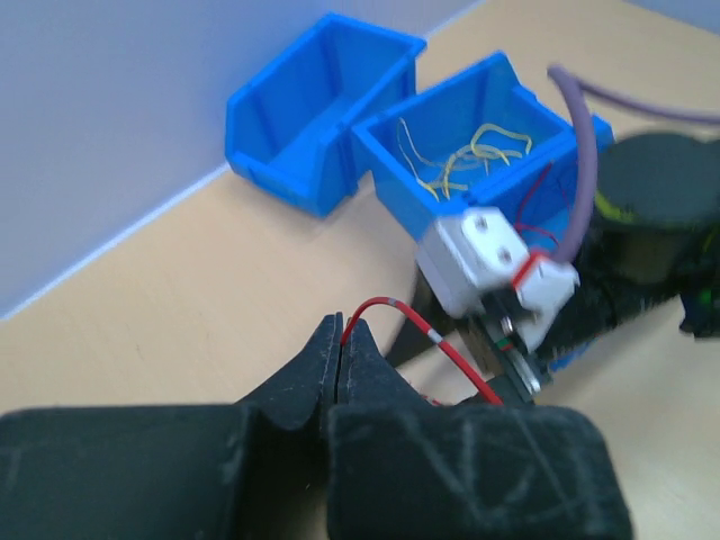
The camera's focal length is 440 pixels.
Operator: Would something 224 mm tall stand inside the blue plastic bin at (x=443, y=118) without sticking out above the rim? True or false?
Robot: False.
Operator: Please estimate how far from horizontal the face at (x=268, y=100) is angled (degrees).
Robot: 87
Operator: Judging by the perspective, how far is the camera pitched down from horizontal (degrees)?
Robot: 59
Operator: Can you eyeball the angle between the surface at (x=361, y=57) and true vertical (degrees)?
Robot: 7
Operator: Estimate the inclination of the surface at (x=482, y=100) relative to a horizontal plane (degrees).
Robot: 88
